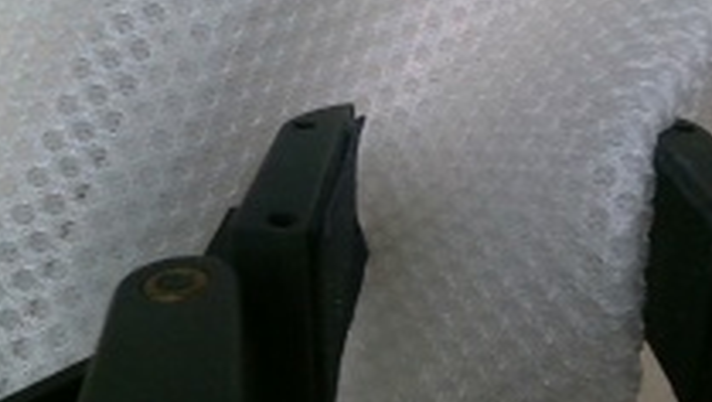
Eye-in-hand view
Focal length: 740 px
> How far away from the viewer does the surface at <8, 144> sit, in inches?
4.5
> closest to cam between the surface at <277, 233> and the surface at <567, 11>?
surface at <277, 233>
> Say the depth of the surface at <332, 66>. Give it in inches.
4.6
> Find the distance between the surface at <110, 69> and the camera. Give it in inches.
4.5
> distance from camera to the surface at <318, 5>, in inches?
4.6
